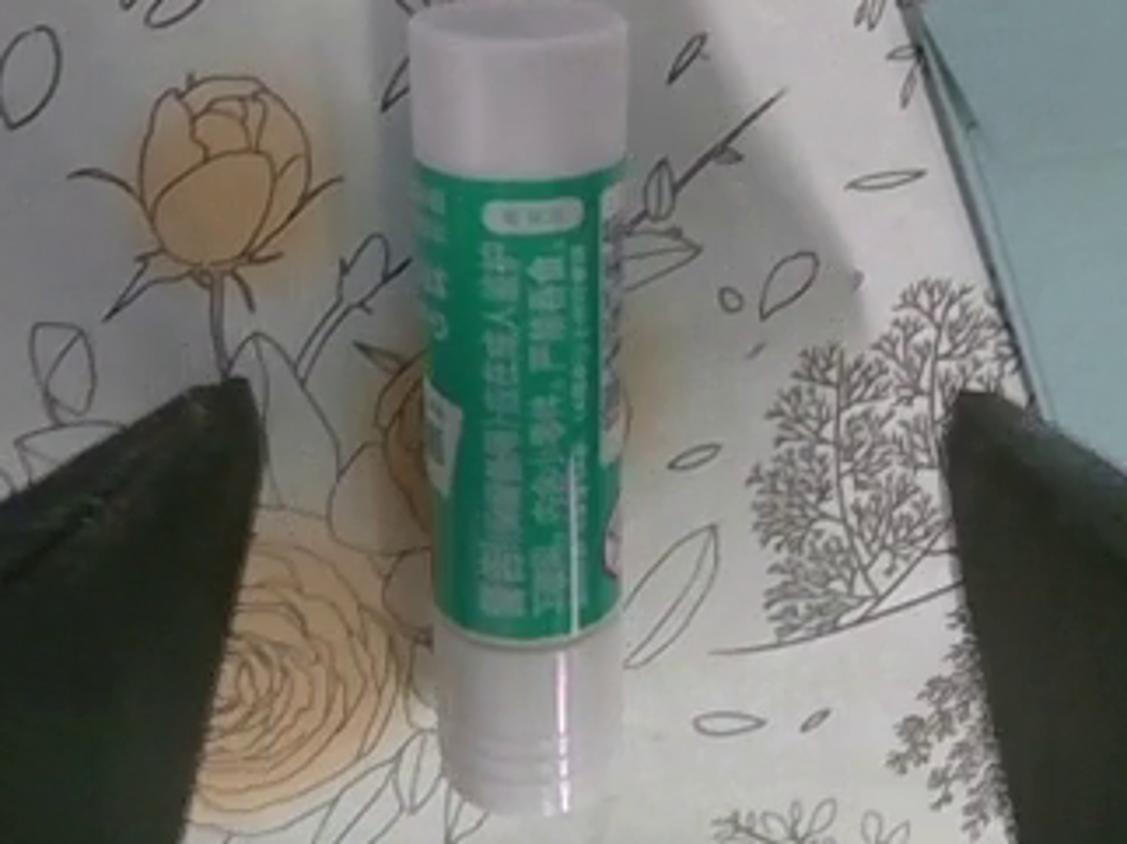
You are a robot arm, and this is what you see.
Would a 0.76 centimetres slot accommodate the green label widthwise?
No.
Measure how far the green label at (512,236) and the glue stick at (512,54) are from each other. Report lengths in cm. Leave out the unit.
1.6
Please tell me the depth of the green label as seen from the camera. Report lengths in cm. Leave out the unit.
13.3
